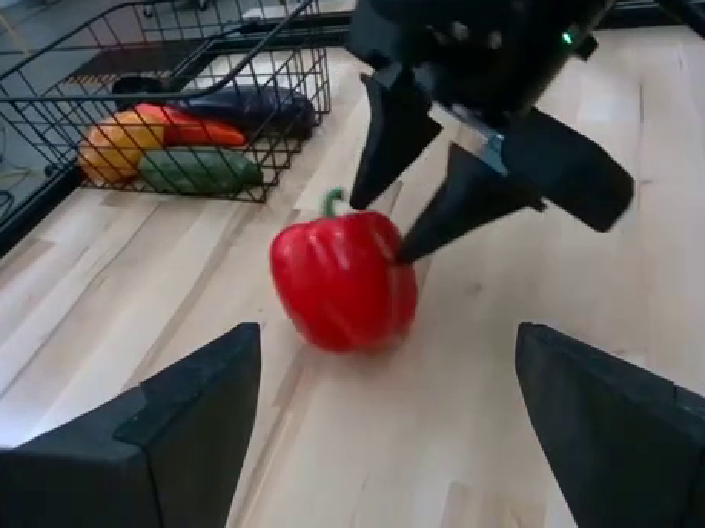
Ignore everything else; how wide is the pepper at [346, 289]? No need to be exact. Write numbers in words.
seven centimetres
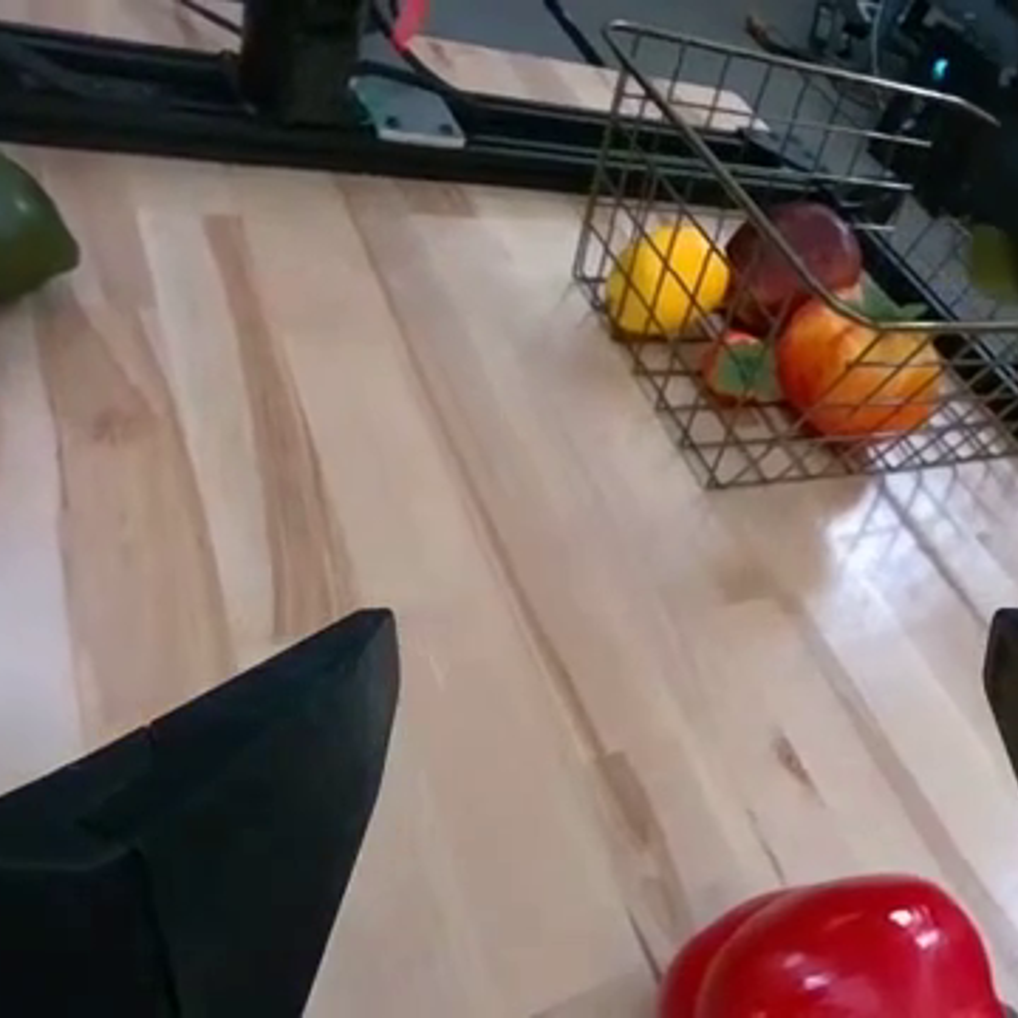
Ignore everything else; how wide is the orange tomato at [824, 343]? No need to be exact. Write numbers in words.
five centimetres
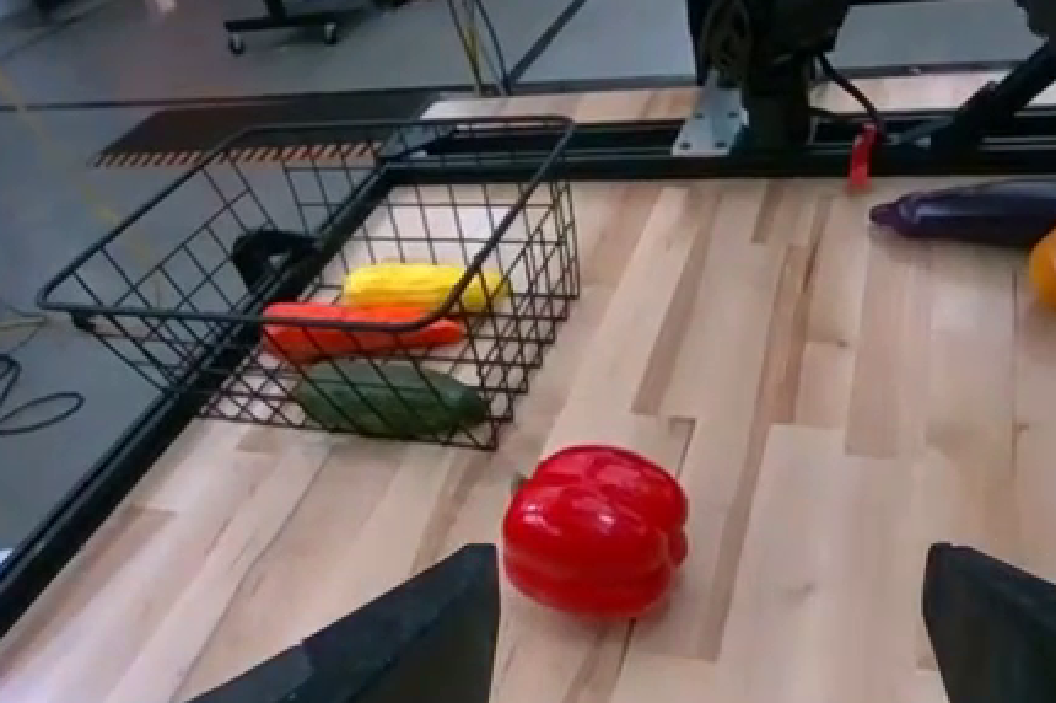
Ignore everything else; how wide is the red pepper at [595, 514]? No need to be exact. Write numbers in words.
eight centimetres
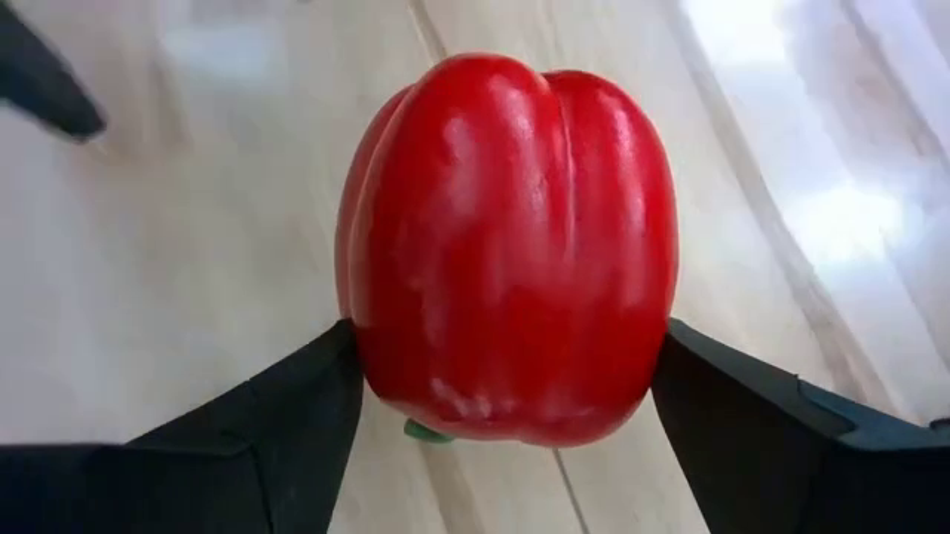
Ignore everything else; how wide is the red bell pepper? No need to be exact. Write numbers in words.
seven centimetres
